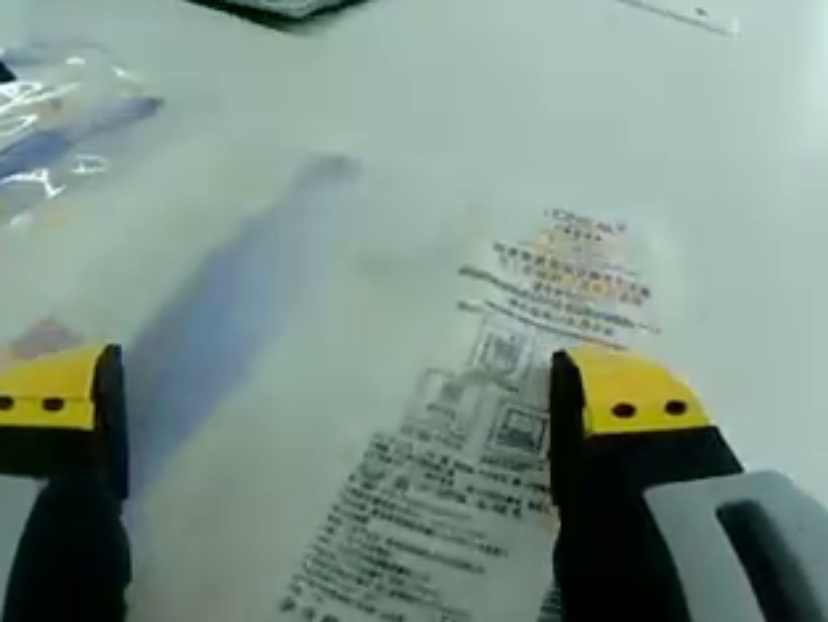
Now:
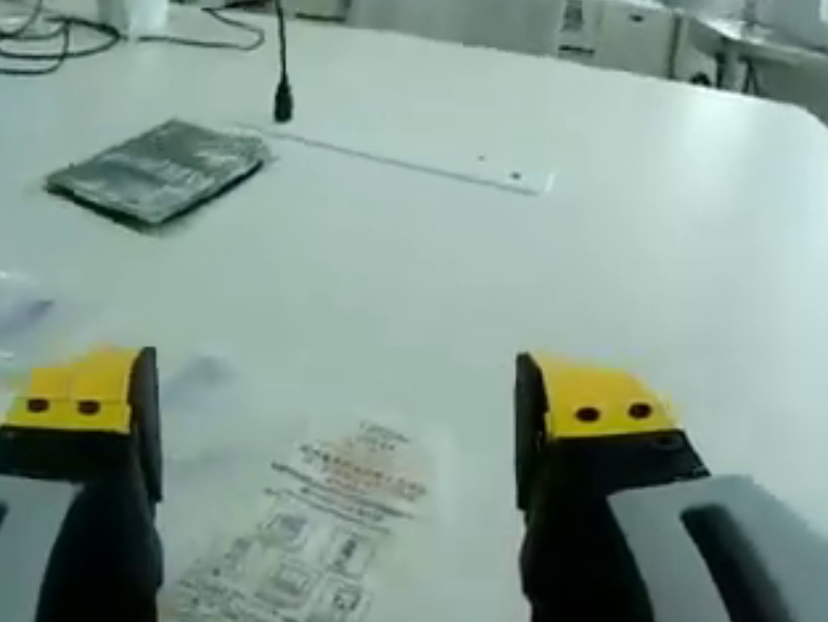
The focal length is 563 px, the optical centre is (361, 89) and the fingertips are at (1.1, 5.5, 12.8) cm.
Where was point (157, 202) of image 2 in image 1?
out of view
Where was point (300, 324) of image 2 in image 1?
[467, 128]
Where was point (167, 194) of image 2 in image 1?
out of view
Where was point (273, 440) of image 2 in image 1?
[451, 237]
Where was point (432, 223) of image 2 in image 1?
[614, 41]
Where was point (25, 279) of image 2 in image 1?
[134, 77]
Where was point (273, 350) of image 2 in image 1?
[445, 149]
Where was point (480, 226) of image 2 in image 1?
[666, 51]
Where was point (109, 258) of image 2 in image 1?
[240, 55]
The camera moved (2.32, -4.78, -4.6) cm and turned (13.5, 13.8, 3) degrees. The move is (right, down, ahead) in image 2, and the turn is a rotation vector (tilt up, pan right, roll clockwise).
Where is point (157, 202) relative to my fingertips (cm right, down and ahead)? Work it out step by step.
Same point in image 1: out of view, so can't triangulate
Estimated depth ≈ 34.2 cm
Right of the camera ≈ -13.2 cm
Down from the camera ≈ 7.3 cm
Offset = (right, down, depth) − fingertips = (-13.2, 7.3, 34.2) − (1.1, 5.5, 12.8) = (-14.3, 1.8, 21.4) cm
Between the fingers? no
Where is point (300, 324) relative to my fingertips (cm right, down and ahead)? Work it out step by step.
Same point in image 1: (467, 128)
Lens distortion: too large to triangulate
Estimated depth ≈ 25.4 cm
Right of the camera ≈ -3.0 cm
Down from the camera ≈ 11.3 cm
Offset = (right, down, depth) − fingertips = (-3.0, 11.3, 25.4) − (1.1, 5.5, 12.8) = (-4.1, 5.8, 12.6) cm
Between the fingers? no
